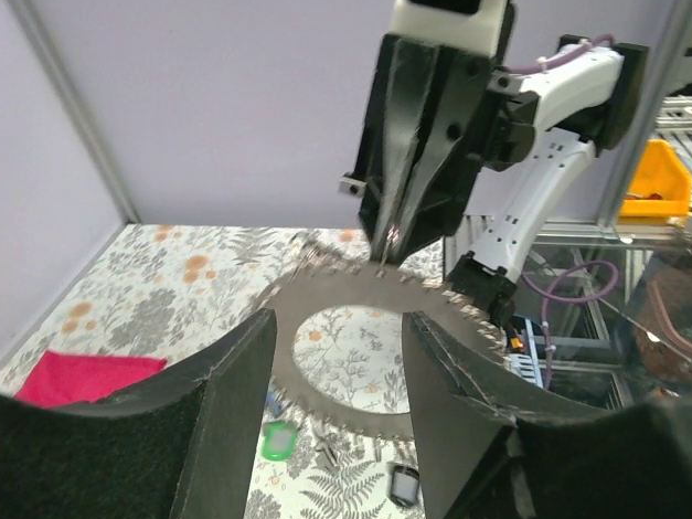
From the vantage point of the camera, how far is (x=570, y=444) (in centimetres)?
4.5

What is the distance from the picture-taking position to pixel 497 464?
6.1 cm

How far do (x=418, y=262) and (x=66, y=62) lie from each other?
0.756m

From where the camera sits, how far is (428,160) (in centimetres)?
20.9

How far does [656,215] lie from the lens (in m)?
0.807

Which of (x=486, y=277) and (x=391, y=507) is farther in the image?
(x=486, y=277)

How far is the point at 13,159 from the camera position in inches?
29.03

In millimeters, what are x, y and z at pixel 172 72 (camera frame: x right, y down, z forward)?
(-317, -342, 783)

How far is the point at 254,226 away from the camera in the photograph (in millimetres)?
924

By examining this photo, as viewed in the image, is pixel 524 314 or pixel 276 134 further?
pixel 276 134

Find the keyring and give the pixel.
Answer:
(344,290)

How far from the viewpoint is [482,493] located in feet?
0.222

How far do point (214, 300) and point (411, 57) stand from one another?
0.634 metres

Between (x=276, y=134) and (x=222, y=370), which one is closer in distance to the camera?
(x=222, y=370)

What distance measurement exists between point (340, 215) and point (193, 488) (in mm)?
869

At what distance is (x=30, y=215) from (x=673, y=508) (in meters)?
0.955

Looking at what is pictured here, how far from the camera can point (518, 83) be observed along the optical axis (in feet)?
0.744

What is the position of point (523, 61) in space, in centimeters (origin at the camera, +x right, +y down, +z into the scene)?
(28.6, -31.9, 68.7)
